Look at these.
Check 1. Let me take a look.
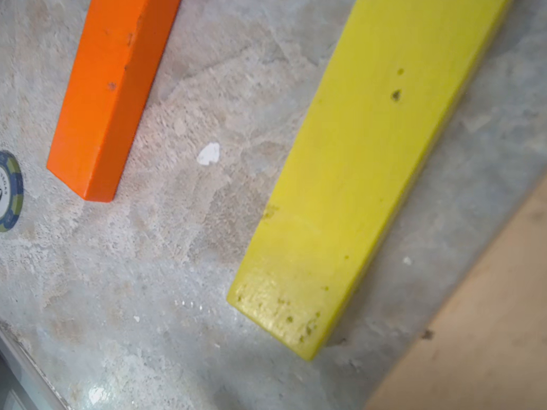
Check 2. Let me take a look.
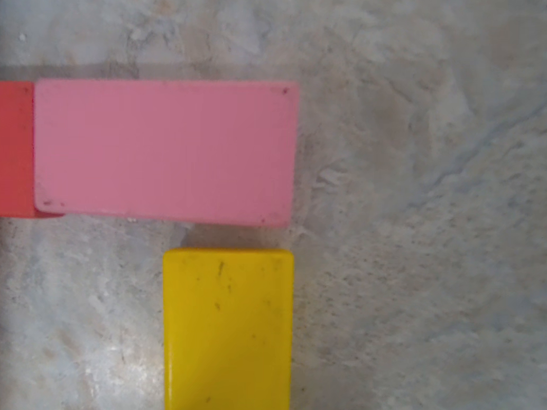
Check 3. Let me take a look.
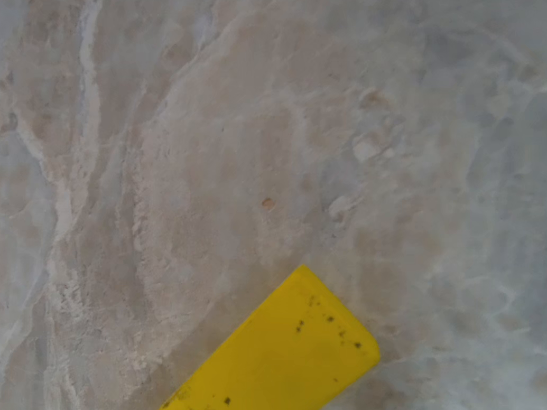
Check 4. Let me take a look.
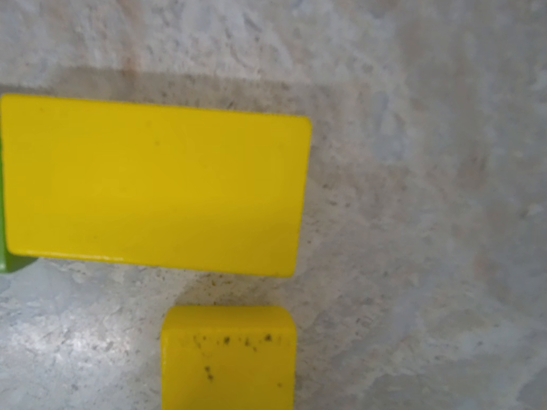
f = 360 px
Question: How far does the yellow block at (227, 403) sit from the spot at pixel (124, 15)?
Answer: 83 mm

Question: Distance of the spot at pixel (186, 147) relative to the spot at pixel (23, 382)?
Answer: 76 mm

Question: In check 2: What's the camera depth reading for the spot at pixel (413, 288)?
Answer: 94 mm

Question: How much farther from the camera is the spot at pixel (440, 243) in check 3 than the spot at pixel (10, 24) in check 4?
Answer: 29 mm

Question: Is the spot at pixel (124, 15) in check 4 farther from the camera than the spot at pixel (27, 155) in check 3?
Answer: no

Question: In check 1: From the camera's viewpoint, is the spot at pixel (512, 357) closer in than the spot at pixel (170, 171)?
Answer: yes

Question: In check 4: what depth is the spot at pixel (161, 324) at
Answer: 87 mm

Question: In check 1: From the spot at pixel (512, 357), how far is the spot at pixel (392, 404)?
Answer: 25 mm

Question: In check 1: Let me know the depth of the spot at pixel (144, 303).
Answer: 132 mm

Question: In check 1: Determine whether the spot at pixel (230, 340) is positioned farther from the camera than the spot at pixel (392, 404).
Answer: yes

